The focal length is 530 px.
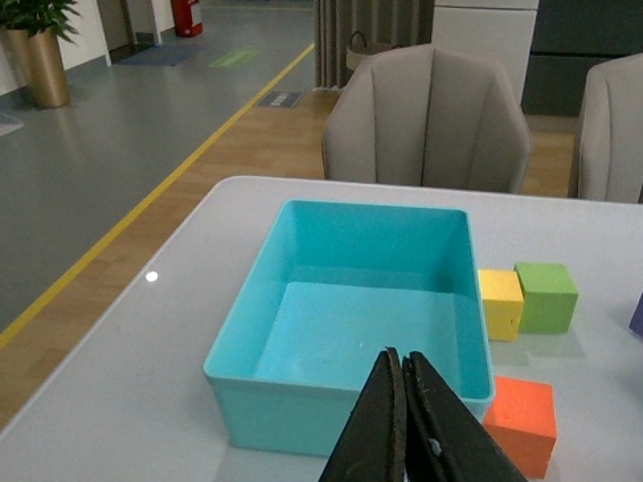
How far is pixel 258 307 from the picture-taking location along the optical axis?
58.6 cm

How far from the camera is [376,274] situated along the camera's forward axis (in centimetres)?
72.1

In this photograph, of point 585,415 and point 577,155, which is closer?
point 585,415

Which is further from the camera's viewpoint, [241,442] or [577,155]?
[577,155]

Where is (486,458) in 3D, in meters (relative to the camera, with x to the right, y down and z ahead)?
(0.022, 0.029, 0.068)

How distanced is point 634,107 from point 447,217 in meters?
0.591

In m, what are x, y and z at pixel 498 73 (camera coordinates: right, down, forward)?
(0.328, -0.310, 0.969)

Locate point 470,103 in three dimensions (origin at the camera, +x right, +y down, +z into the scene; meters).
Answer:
(0.282, -0.258, 0.990)

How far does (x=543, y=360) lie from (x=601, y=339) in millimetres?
88

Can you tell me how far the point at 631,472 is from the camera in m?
0.452

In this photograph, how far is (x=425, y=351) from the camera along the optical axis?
0.589 meters

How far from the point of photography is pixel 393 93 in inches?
39.59

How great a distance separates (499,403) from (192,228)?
1.924 feet

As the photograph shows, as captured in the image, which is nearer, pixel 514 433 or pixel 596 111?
pixel 514 433

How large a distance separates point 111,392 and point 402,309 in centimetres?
34.6

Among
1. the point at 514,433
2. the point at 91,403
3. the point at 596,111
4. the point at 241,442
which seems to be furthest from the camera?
the point at 596,111

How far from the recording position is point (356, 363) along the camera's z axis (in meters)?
0.581

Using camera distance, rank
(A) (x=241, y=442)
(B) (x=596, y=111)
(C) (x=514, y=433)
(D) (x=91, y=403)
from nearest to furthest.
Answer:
(C) (x=514, y=433) → (A) (x=241, y=442) → (D) (x=91, y=403) → (B) (x=596, y=111)

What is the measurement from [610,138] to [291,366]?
2.614ft

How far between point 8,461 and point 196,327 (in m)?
0.230

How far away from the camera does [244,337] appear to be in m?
0.535

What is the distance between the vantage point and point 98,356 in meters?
0.612

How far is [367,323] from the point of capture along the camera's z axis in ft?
2.095
